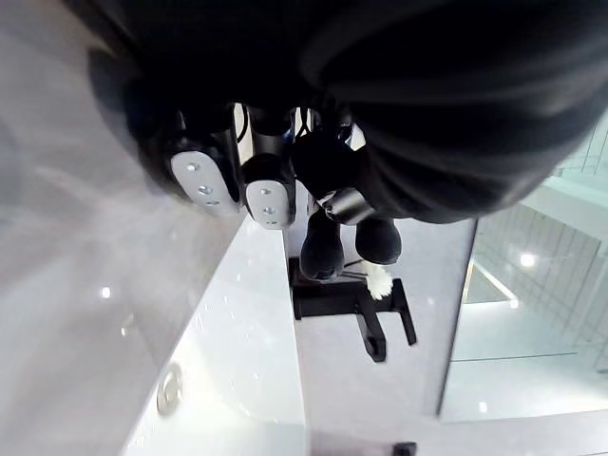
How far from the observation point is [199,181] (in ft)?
0.299

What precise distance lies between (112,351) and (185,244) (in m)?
0.049

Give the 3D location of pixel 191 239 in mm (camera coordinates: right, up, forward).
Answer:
(-55, 0, 131)

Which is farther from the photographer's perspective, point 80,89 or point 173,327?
point 173,327

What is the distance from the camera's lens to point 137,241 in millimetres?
94

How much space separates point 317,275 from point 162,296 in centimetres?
6.9

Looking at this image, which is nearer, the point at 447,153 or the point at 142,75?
the point at 447,153

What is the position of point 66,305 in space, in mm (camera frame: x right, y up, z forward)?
(-63, -17, 73)

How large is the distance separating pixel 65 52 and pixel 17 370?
72 millimetres

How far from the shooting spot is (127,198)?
0.277ft

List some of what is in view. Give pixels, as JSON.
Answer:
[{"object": "black tap", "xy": [351, 309]}, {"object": "small white tuft", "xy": [381, 280]}]

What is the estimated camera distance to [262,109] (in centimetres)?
7.8

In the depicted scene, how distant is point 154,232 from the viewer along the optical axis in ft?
0.335

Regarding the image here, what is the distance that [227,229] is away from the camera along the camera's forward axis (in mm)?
180

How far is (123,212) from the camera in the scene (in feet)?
0.277

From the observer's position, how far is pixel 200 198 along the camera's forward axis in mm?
98

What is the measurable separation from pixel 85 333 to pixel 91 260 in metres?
0.025

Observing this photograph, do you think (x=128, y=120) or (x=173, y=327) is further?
(x=173, y=327)
